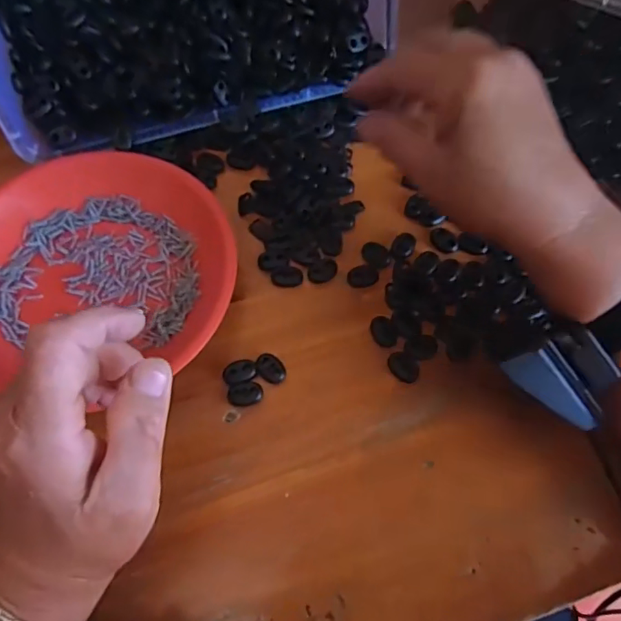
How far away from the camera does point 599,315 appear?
0.247m

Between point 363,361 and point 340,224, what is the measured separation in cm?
10.8

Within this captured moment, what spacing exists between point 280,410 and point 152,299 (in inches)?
4.65

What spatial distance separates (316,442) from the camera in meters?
0.318

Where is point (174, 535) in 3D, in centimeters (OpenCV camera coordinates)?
(-7.7, 12.7, 28.6)

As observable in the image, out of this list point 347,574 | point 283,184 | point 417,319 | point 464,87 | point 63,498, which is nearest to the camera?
point 63,498

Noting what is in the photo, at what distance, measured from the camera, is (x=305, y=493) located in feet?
0.997

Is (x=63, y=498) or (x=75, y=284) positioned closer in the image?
(x=63, y=498)

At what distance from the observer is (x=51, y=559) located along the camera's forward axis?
0.640 ft

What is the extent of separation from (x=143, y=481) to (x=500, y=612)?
21.6 cm

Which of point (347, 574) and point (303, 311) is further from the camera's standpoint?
point (303, 311)

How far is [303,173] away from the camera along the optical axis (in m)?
0.400

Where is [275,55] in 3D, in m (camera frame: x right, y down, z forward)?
(-0.027, -0.197, 0.410)

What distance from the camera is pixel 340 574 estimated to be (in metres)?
0.286

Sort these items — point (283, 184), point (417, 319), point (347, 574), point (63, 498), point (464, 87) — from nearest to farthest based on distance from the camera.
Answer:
point (63, 498) < point (464, 87) < point (347, 574) < point (417, 319) < point (283, 184)

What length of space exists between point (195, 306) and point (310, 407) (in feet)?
0.337

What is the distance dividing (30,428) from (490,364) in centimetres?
26.6

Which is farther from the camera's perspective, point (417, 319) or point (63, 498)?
point (417, 319)

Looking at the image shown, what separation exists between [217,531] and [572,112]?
16.16 inches

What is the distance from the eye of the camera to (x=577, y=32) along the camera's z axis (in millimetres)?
456

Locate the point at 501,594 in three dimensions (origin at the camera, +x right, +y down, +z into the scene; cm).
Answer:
(10.8, 16.0, 28.4)

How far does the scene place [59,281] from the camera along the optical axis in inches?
14.41

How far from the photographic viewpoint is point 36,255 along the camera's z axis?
1.234ft
